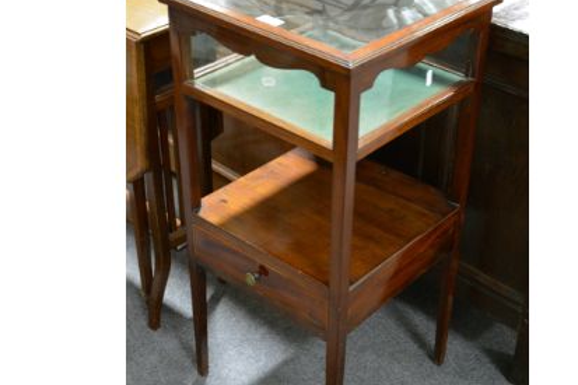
the lower shelf measured width: 0.30 m
